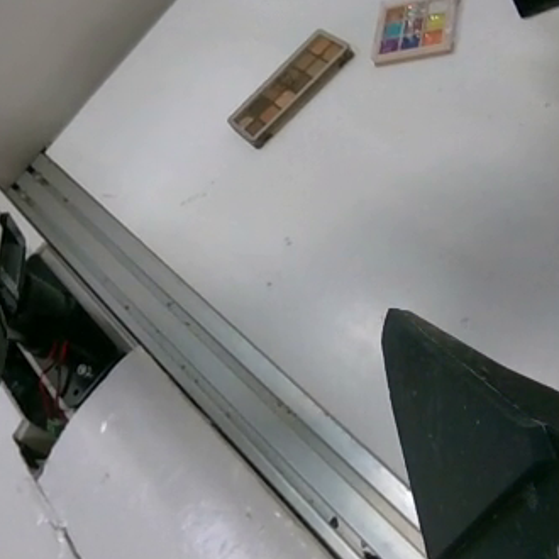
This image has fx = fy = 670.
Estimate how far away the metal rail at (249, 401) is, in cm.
52.5
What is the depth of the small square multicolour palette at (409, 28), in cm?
59.4
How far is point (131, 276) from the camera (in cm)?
64.5
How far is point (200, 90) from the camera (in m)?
0.722
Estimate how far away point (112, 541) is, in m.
0.507
